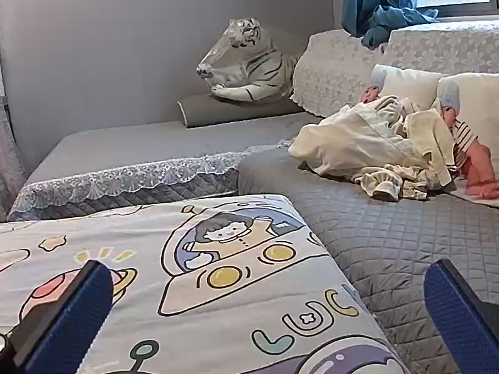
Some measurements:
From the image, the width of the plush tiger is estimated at 0.54 m.
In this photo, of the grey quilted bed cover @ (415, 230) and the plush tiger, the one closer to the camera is the grey quilted bed cover.
